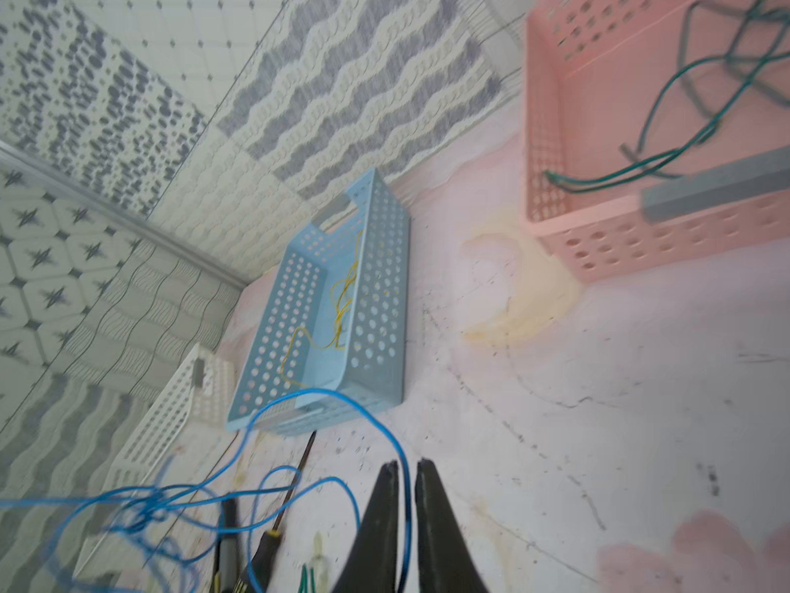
Which way should a virtual pan shift the view, right or left, so that the pink basket at pixel 599,46 drifts toward the centre?

right

Where would the pink basket at pixel 599,46 land, bottom or top, once the image is given a quarter-turn clockwise?

bottom

Scanning this image left to right, as in English, would you reach the screwdriver at pixel 263,559 before or after the centre?

before

